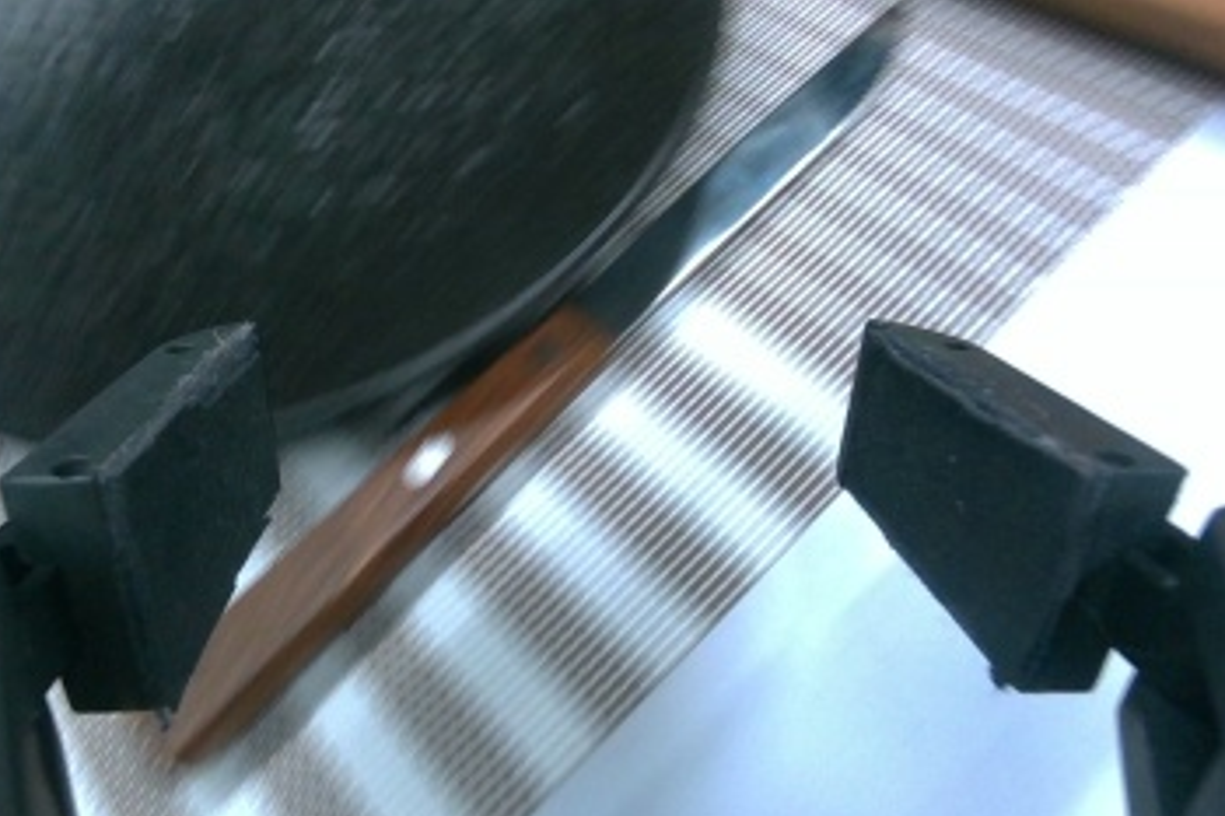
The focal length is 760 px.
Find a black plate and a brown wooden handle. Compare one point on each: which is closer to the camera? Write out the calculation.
Black plate: pixel (327, 166), depth ≈ 16.8 cm
Brown wooden handle: pixel (292, 614), depth ≈ 12.9 cm
Compare the depths: 12.9 < 16.8
Closer: brown wooden handle
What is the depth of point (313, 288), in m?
0.15
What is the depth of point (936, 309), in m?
0.13
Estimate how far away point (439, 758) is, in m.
0.12
